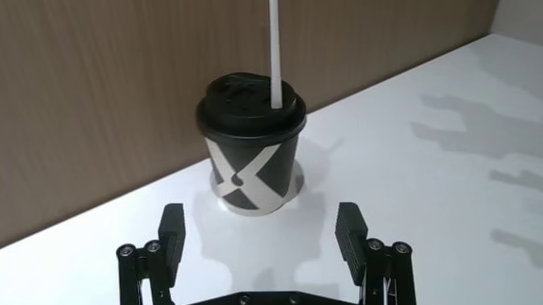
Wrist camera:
Question: If you measured the cup with a tape, what would you get along its longest side?
(a) 4.5 in
(b) 2.1 in
(c) 1.0 in
(d) 0.5 in
Answer: a

Question: The cup — depth?
(a) 28.0 in
(b) 17.1 in
(c) 10.4 in
(d) 6.4 in
Answer: c

